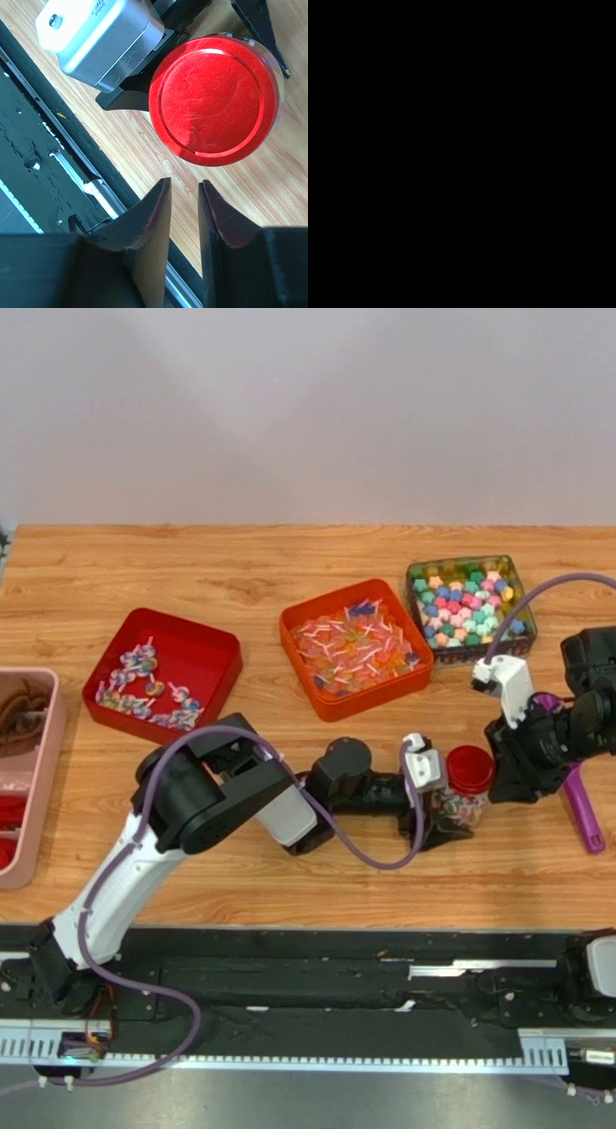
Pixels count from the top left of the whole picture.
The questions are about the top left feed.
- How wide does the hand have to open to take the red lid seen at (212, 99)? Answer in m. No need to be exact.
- The red lid seen at (212, 99): about 0.06 meters.
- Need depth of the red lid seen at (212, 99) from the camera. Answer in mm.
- It's roughly 129 millimeters from the lens.
